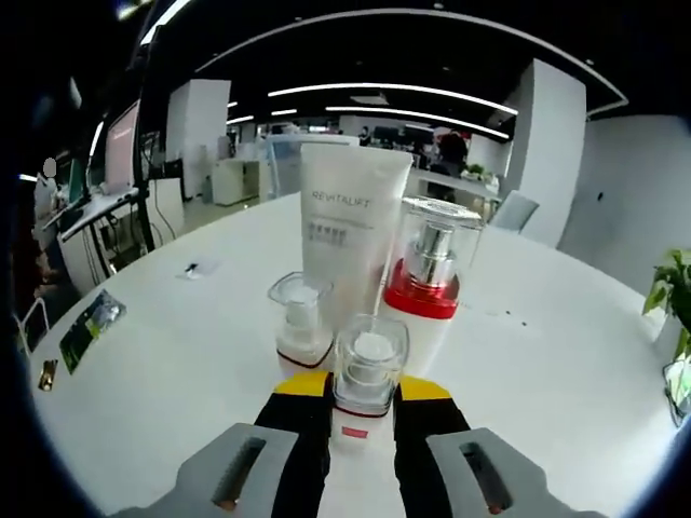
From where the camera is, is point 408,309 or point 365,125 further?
point 365,125

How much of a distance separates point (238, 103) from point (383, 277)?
19.384 ft

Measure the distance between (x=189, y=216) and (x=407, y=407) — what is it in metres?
3.71

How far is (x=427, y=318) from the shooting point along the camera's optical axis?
10.3cm

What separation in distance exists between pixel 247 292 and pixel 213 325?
7.2cm

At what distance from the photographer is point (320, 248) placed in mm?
117

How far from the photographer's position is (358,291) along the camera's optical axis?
0.12 m

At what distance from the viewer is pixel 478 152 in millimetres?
4369

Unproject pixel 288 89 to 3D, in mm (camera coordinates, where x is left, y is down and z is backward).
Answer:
(1644, -4211, -3827)

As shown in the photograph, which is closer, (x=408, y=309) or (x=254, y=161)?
(x=408, y=309)

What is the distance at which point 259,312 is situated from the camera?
255 millimetres

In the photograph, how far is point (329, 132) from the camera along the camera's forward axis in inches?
189.86

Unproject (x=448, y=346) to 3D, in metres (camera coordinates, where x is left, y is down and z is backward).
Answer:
(-0.101, 0.087, -0.238)

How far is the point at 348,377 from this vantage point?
3.34 inches

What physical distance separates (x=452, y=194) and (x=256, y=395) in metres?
4.01

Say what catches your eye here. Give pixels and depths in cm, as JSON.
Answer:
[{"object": "tube", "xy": [347, 233], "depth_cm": 11.1}, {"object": "small jar", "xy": [367, 378], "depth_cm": 8.2}]

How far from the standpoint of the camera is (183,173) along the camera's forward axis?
2.94m

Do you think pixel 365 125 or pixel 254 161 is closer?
pixel 254 161
